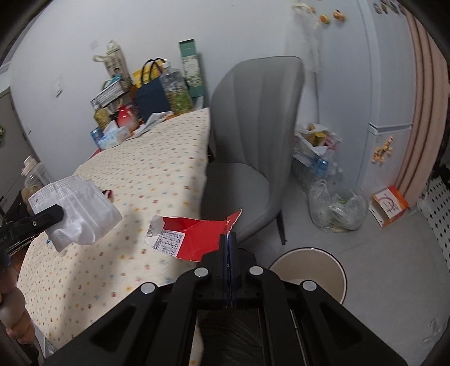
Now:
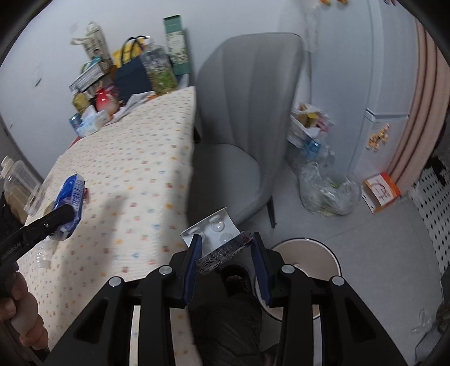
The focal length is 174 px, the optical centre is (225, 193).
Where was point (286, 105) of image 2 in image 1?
[289, 123]
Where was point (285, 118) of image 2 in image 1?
[288, 135]
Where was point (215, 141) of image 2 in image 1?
[228, 160]
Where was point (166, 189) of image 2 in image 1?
[184, 191]
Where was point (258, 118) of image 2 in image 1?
[267, 137]
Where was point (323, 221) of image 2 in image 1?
[332, 237]
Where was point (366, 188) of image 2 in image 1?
[375, 203]
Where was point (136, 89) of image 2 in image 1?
[155, 108]
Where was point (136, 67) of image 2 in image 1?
[155, 88]
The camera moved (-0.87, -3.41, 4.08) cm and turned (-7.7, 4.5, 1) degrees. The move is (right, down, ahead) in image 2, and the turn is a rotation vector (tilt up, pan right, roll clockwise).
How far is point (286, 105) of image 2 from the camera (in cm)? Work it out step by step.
In image 1: (289, 123)
Lens distortion: too large to triangulate
Depth: about 32.9 cm
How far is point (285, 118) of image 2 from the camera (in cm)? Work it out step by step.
In image 1: (288, 135)
Lens distortion: too large to triangulate
Depth: about 35.1 cm
